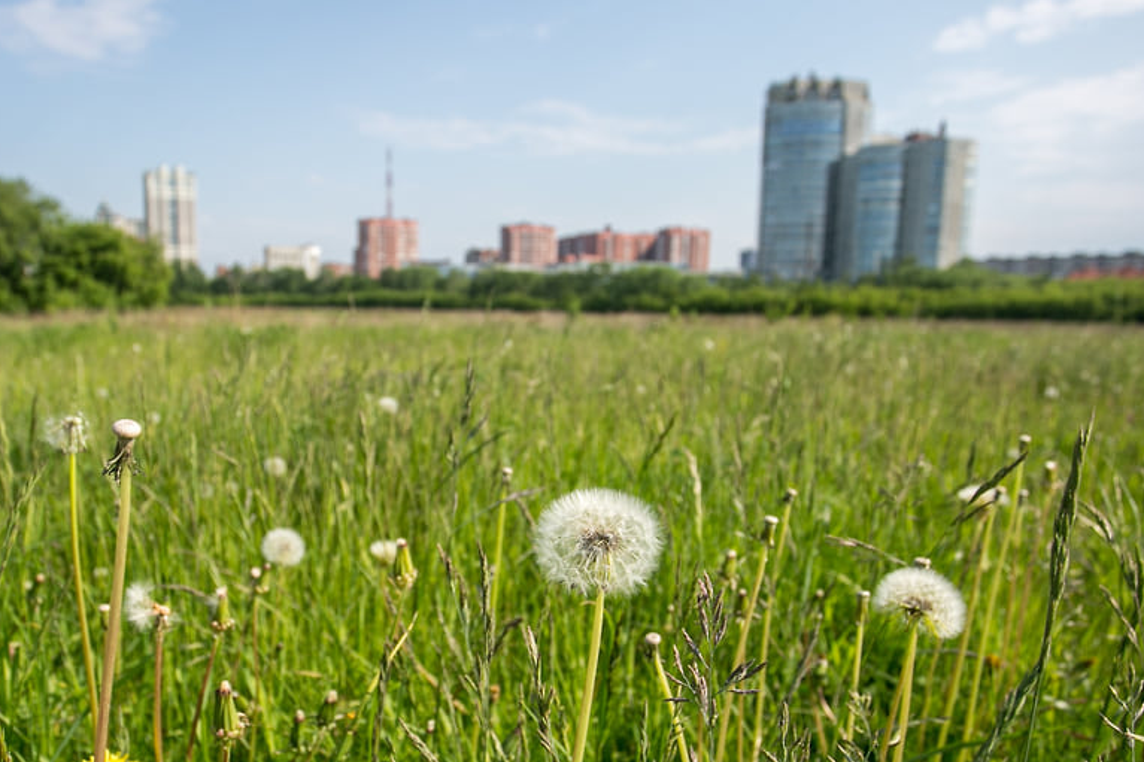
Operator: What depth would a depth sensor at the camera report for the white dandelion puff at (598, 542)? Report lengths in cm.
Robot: 35.2
